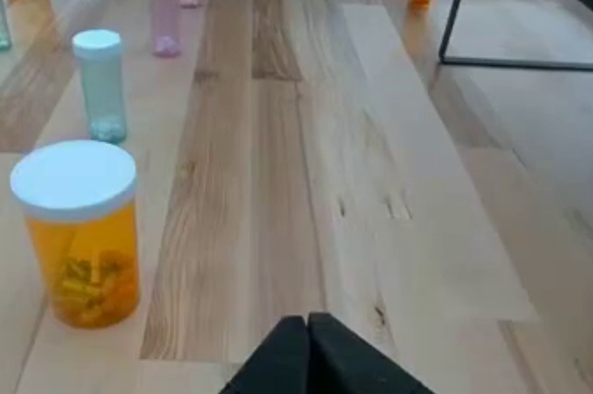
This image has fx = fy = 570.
How far to the side of the end effector does the bottle at (x=95, y=41) lie? Give it in mm. Number only. Use signs: + is right.
-98
How far to the side of the end effector does the white cap at (x=76, y=177) lie? Give it in mm. Number only. Positive means right.
-75
200mm forward along the gripper axis — would that still leave it short of the white cap at (x=76, y=177)?
No.
According to the camera on the gripper, do we move up or down to point at the bottle at (x=95, y=41)?
up
